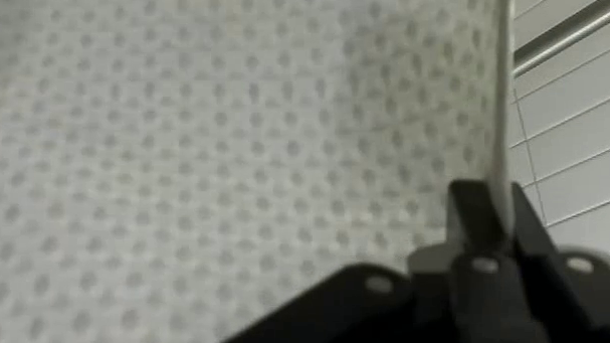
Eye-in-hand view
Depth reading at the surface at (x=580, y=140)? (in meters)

About 1.11 m.

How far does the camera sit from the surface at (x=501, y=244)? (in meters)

About 0.14 m.

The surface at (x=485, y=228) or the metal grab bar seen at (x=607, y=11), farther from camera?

The metal grab bar seen at (x=607, y=11).

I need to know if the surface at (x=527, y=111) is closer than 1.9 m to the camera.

Yes.

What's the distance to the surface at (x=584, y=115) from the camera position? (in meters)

About 1.12 m.

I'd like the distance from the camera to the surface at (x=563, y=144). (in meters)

About 1.13 m.

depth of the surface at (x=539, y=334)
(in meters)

About 0.10 m.

